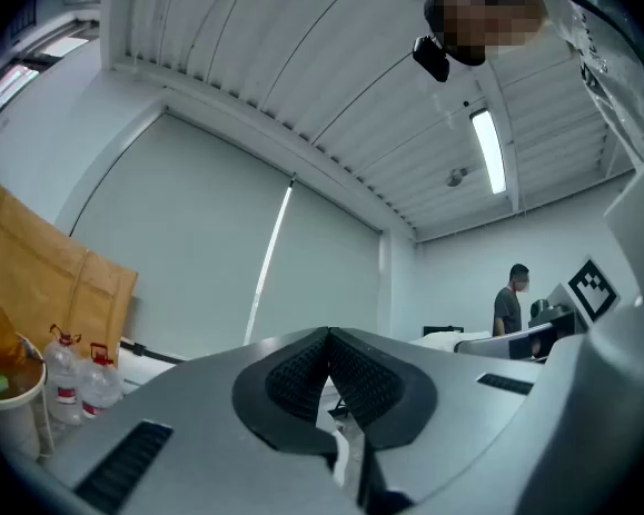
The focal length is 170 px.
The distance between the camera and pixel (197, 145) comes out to 4.4 ft.
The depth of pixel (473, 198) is 7.0 ft.
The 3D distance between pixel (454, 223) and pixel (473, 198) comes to 2.3 ft.
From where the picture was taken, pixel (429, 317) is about 9.1 ft away.
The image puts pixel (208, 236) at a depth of 4.4 ft.
